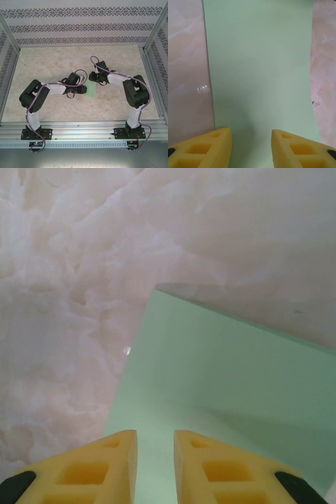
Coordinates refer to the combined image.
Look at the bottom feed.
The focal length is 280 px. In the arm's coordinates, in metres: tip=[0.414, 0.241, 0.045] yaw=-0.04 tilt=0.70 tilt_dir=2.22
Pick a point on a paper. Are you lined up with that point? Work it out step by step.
Paper: at (239, 378)
Spot straight below the gripper: (188, 424)
Error right in the picture ≈ 0.022 m
Error up in the picture ≈ 0.021 m
Picture right, in the arm's axes = (cos(yaw), sin(yaw)) = (cos(-0.04), sin(-0.04)) = (0.999, -0.040)
Picture up, in the arm's axes = (-sin(yaw), cos(yaw)) = (0.040, 0.999)
Move = error right × picture right + error up × picture up = 0.022 × (0.999, -0.040) + 0.021 × (0.040, 0.999) = (0.023, 0.020) m
New position = tip + move = (0.414, 0.241) + (0.023, 0.020) = (0.437, 0.261) m
Distance to move = √(0.023² + 0.020²) = 0.030 m
Lined up (within 0.02 m)? 0.030 ≥ 0.02, so no
